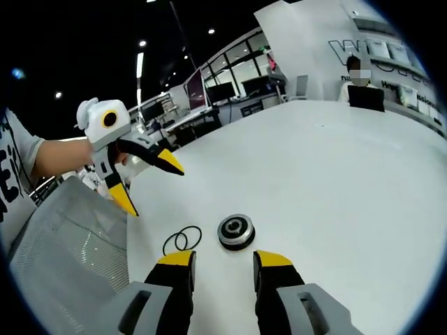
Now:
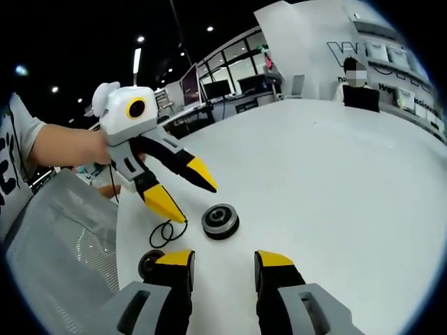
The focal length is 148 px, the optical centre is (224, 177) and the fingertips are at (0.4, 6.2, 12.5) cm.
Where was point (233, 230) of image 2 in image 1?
[249, 241]
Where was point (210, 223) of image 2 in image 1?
[226, 234]
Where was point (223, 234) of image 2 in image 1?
[239, 245]
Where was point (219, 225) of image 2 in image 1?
[236, 236]
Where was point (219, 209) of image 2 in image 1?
[235, 219]
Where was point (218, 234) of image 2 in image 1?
[235, 246]
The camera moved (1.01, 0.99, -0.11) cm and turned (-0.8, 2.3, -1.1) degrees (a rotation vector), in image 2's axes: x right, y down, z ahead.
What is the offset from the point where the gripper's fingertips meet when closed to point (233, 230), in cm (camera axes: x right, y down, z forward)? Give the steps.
Same point in image 1: (249, 241)
Lens distortion: small
Corrected for the turn = (249, 241) rotated by (0.8, -2.3, 1.1) degrees = (242, 239)
Shift in x = 242 - 233 = 9 px, too small to triangulate
Depth by eye ≈ 15.4 cm
Right of the camera ≈ 0.9 cm
Down from the camera ≈ 5.8 cm
From the fingertips = (right, down, depth) - fingertips = (0.9, 5.8, 15.4) - (0.4, 6.2, 12.5) = (0.5, -0.4, 2.9) cm
Between the fingers? no
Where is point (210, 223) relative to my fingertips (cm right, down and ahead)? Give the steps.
Same point in image 1: (226, 234)
Lens distortion: small
Corrected for the turn = (226, 234) rotated by (0.8, -2.3, 1.1) degrees = (219, 232)
Shift in x = 219 - 210 = 9 px, too small to triangulate
Depth by eye ≈ 15.7 cm
Right of the camera ≈ -1.6 cm
Down from the camera ≈ 5.0 cm
From the fingertips = (right, down, depth) - fingertips = (-1.6, 5.0, 15.7) - (0.4, 6.2, 12.5) = (-2.0, -1.2, 3.2) cm
Between the fingers? no
